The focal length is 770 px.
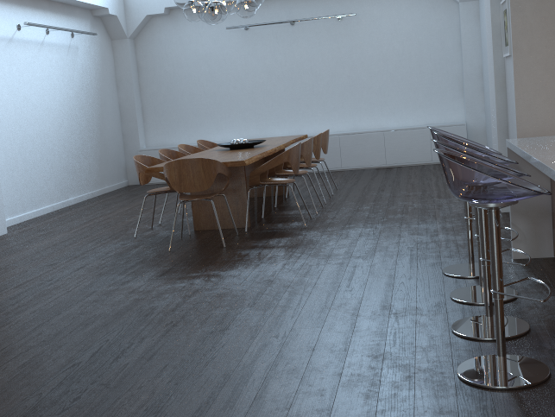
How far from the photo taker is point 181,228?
7.56 metres

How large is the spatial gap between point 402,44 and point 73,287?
837cm

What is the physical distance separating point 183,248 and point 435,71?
706 centimetres

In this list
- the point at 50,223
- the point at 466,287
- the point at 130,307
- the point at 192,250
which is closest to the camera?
the point at 466,287

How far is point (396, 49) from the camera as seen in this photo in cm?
1269

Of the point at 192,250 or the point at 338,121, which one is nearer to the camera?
the point at 192,250

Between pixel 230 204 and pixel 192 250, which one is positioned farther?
pixel 230 204

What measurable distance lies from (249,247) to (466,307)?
109 inches

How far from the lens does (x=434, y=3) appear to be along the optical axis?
40.9ft

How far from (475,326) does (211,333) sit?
147cm

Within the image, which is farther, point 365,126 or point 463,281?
point 365,126

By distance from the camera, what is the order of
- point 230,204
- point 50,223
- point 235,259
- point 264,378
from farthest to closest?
1. point 50,223
2. point 230,204
3. point 235,259
4. point 264,378

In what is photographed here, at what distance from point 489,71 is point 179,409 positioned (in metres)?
5.50

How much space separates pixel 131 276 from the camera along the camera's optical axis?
240 inches

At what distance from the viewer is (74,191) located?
11.5 meters

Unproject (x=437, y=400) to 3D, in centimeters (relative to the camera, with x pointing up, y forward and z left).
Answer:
(-79, 318, -66)

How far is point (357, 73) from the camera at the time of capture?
12871 millimetres

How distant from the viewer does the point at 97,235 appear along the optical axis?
8.32m

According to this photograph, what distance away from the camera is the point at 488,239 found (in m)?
3.93

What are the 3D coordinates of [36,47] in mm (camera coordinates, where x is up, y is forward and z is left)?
(2248, 10643, 3353)

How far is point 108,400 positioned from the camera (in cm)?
352

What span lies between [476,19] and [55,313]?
9.15m

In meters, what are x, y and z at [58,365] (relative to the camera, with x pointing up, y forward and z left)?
(-0.83, 4.08, 1.16)
